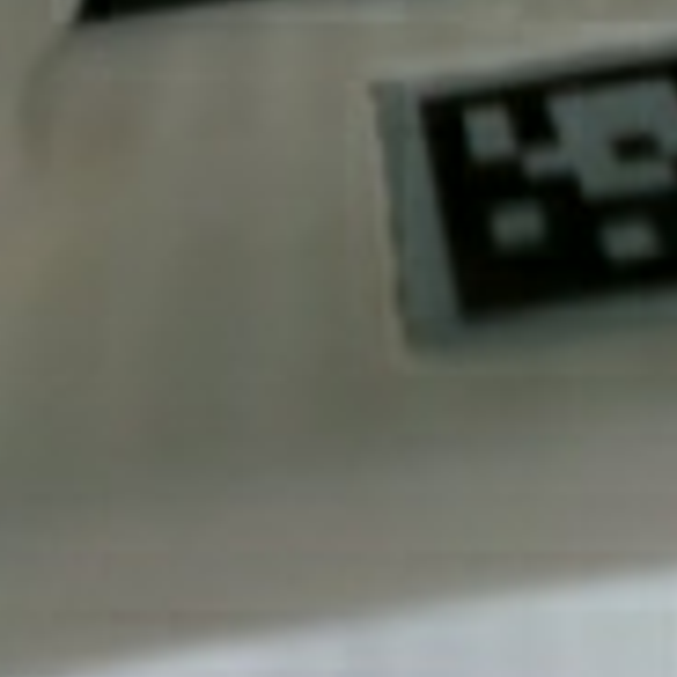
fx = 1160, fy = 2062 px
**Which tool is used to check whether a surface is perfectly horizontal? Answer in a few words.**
A spirit level

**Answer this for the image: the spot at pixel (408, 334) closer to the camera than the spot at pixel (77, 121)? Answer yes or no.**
yes

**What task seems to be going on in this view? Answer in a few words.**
Unclear; possibly viewing a marker

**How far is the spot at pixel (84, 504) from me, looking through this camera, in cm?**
4.6 cm

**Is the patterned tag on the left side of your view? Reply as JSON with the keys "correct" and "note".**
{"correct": false, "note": "The patterned tag is on the right side of the view."}

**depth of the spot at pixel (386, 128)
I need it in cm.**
6.8 cm

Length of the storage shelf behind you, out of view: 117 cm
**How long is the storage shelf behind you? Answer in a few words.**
117 cm

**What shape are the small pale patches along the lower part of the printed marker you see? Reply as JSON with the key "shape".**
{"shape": "roughly square"}

